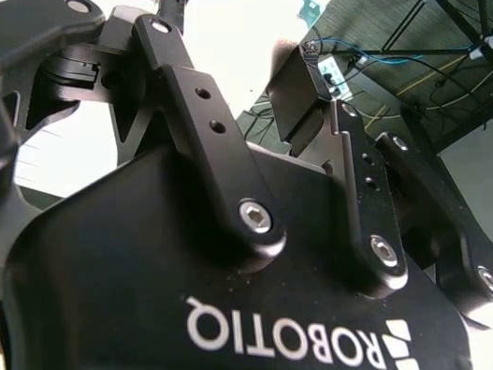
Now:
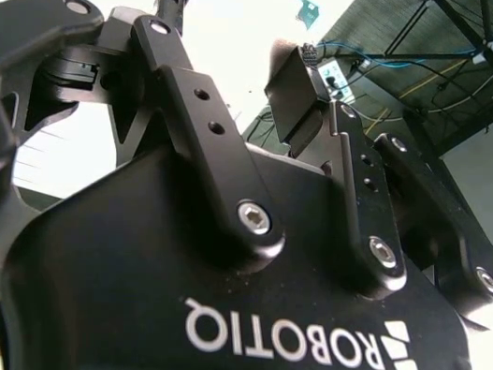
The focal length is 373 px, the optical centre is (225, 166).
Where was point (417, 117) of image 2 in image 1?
[415, 114]
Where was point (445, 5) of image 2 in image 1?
[443, 0]
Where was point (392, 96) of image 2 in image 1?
[390, 93]
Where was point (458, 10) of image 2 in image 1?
[456, 6]
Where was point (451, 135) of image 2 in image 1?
[449, 132]
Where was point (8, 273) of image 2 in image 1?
on the gripper
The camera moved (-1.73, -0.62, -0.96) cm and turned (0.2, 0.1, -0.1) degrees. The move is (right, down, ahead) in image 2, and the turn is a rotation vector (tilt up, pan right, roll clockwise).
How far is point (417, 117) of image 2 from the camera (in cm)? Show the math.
Same point in image 1: (415, 114)
Lens distortion: small
Without the rotation = (415, 114) rotated by (-0.2, -0.1, 0.1) degrees = (414, 116)
Parallax in x = 414 - 417 = -3 px, too small to triangulate
Estimated depth ≈ 174.1 cm
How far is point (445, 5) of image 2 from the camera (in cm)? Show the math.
Same point in image 1: (443, 0)
Lens distortion: small
Without the rotation = (443, 0) rotated by (-0.2, -0.1, 0.1) degrees = (442, 2)
Parallax in x = 442 - 445 = -3 px, too small to triangulate
Estimated depth ≈ 132.7 cm
